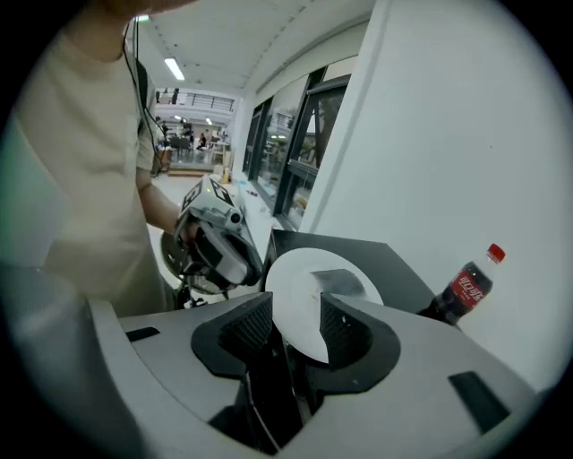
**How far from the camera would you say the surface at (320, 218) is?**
Roughly 66.8 cm.

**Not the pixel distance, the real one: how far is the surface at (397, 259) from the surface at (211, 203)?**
Roughly 44.3 cm.

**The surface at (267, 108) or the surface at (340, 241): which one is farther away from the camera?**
The surface at (267, 108).

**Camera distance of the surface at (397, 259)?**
Roughly 30.7 cm.

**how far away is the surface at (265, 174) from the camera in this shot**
Roughly 229.8 cm.

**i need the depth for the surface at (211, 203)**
Roughly 18.9 cm.

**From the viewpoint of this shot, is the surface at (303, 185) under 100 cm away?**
No.

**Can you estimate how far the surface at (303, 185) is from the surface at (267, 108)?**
Roughly 214.1 cm.

